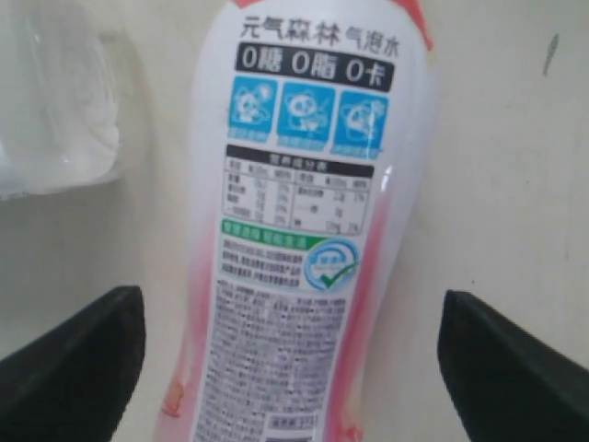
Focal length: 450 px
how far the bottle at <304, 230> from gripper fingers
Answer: The bottle at <304, 230> is 0.030 meters away.
